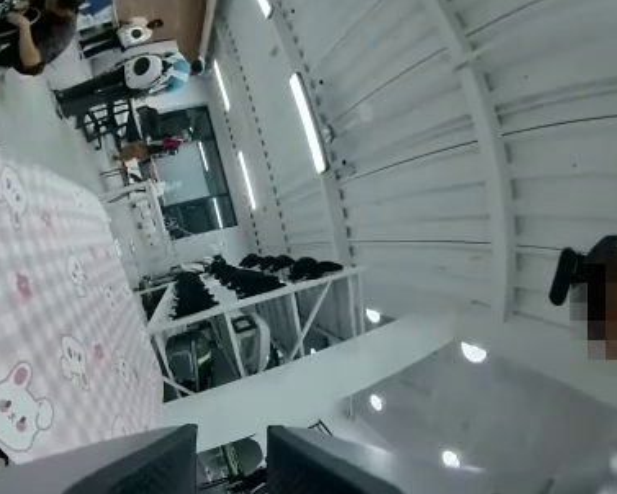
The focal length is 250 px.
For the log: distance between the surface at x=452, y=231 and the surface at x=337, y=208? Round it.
5 ft.
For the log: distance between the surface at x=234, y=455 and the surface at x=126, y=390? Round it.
7 ft.
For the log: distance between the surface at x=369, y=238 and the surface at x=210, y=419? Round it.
9 ft.
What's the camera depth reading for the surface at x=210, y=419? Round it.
3 ft.
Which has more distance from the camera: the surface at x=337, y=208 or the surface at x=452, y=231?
The surface at x=337, y=208.
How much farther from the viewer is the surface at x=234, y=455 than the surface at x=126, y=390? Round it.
5 ft.
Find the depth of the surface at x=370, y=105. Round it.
8 ft.
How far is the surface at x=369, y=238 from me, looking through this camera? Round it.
10 ft.
